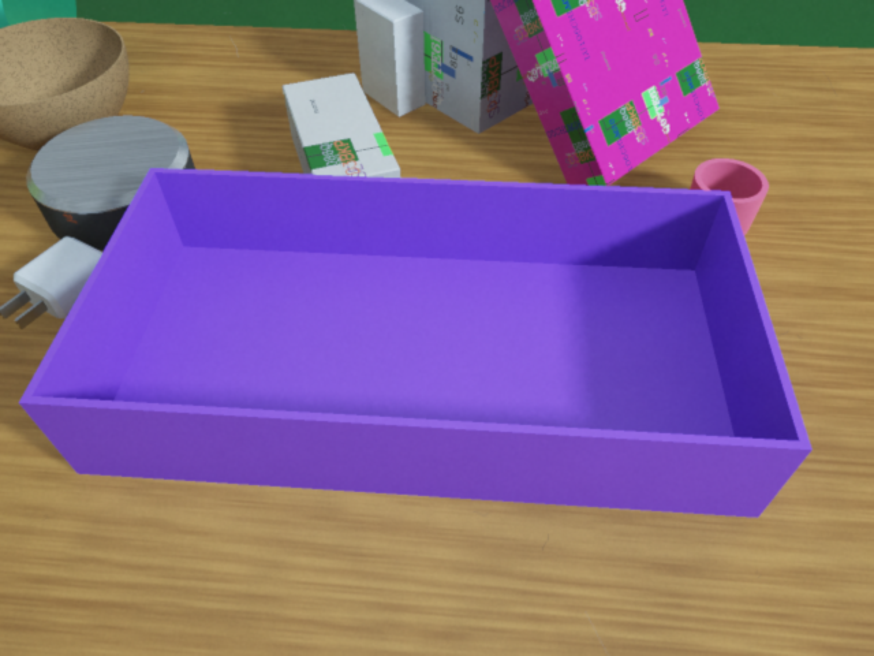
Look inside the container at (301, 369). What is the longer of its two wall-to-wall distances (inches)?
10.7 inches

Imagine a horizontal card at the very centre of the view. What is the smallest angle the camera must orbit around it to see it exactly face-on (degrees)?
40°

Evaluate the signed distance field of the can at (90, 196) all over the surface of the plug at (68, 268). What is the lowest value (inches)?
0.2 inches

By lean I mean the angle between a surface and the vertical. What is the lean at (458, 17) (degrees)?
0°

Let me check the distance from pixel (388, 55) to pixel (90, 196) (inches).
7.7 inches

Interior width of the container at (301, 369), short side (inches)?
5.2 inches

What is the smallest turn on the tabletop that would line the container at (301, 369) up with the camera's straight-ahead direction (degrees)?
85°

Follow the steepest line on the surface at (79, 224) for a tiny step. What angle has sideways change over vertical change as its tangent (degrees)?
0°

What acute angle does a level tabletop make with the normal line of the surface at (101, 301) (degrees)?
0°

